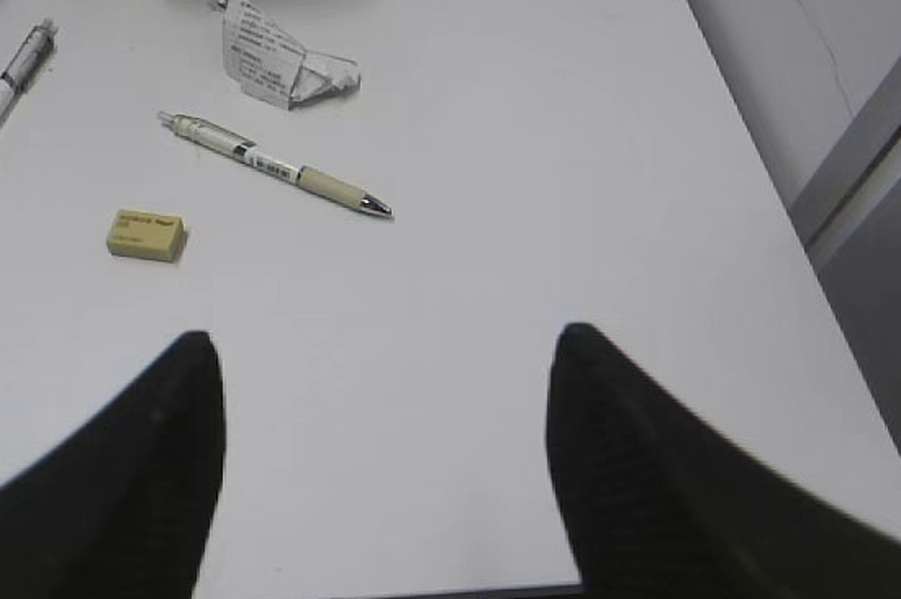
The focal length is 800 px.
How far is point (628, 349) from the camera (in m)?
0.386
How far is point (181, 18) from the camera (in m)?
0.514
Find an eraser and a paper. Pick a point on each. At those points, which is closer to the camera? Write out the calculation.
Eraser: pixel (143, 234), depth ≈ 39.8 cm
Paper: pixel (277, 71), depth ≈ 46.1 cm
Comparison: 39.8 < 46.1
Closer: eraser
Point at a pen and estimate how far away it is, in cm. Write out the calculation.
Location: (194, 128)
Edge pixels: (160, 114), (391, 214)
Span in the image = √((391 − 160)² + (214 − 114)²) = 252 px
True span ≈ 14.6 cm
Depth = focal length × true span / span in the image = 800 × 14.6 / 252 = 46.3 cm
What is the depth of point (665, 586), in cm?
7.9
